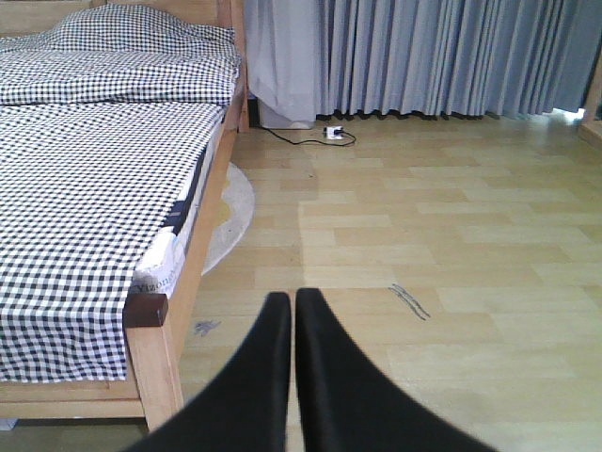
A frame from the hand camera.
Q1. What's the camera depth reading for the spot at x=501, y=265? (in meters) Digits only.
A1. 1.7

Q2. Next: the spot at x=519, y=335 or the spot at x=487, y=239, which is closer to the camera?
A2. spot at x=519, y=335

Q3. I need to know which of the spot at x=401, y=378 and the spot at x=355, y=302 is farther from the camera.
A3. spot at x=355, y=302

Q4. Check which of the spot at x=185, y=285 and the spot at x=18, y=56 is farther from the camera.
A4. spot at x=18, y=56

